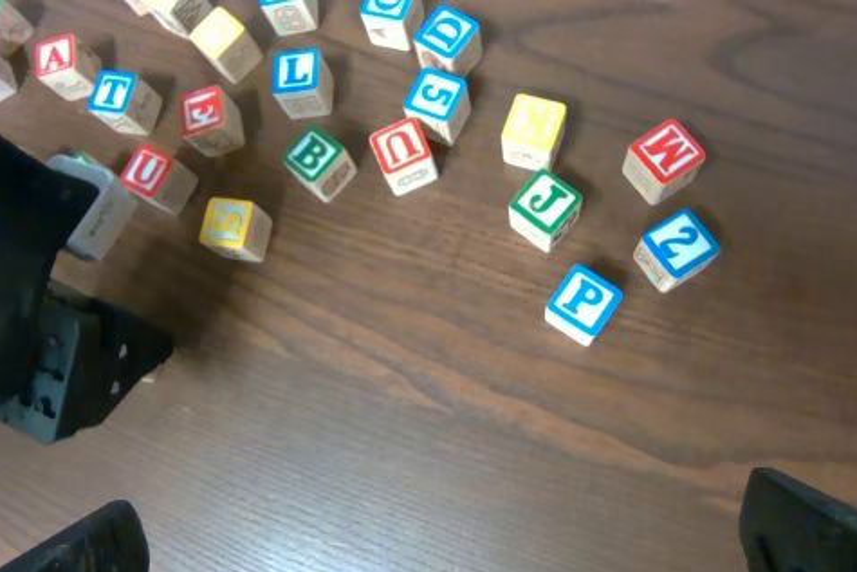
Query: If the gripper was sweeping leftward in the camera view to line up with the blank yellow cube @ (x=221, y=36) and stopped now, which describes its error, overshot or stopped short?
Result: stopped short
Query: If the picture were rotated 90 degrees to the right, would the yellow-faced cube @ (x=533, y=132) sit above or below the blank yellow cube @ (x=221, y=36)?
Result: below
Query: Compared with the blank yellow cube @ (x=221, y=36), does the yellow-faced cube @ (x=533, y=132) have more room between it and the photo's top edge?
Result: yes
